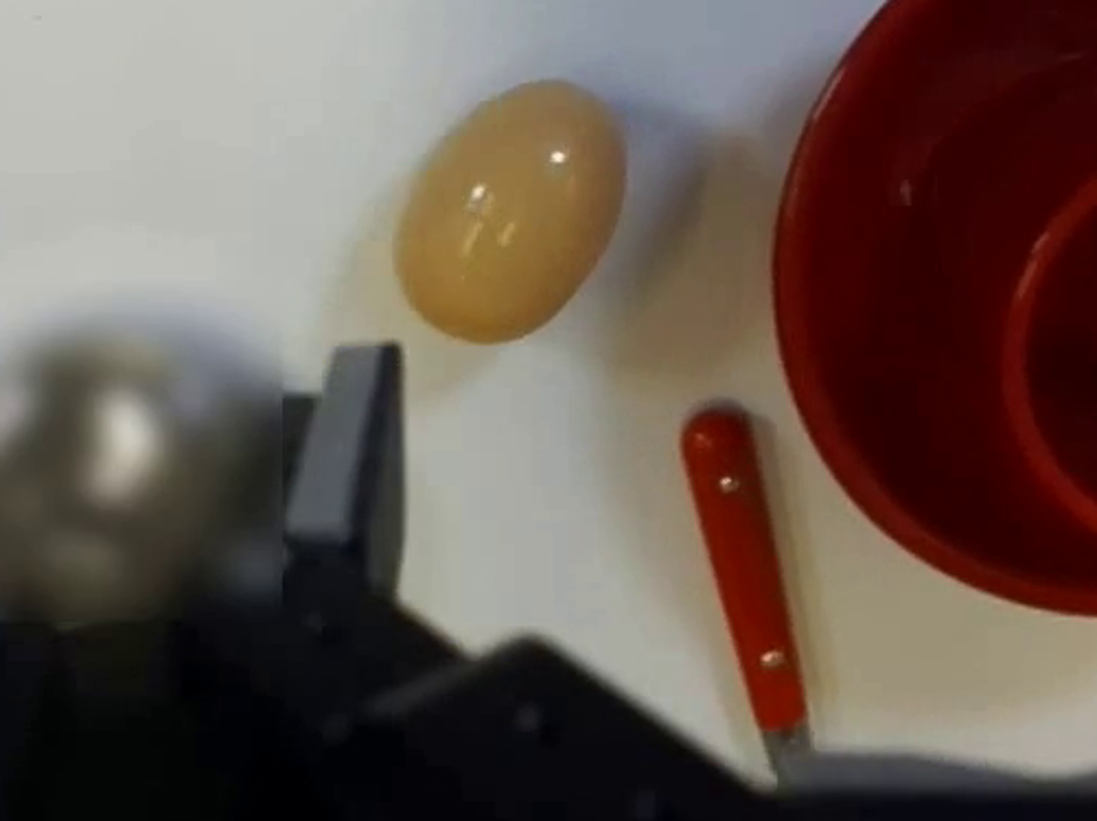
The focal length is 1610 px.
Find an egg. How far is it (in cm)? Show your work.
Position in the image: (506, 220)
Opposite edges: (449, 334), (573, 86)
Size in pixels = √((573 - 449)² + (334 - 86)²) = 277 px
Real size ≈ 6.1 cm
Distance from the camera = focal length × real size / size in pixels = 1610 × 6.1 / 277 = 35.5 cm
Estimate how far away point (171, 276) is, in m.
0.389
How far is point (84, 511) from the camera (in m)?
0.372
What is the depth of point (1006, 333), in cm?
31.8
